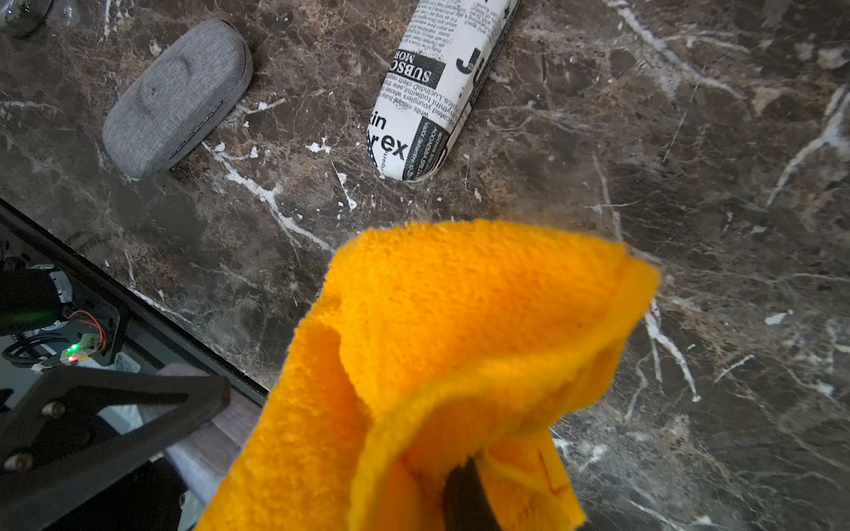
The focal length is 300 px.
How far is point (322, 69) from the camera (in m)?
0.252
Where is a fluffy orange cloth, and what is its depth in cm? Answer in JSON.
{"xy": [465, 328], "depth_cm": 7.1}
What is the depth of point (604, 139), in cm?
20.6
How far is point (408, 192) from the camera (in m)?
0.242
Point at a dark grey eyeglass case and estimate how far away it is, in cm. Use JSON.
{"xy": [187, 91], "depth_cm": 24.8}
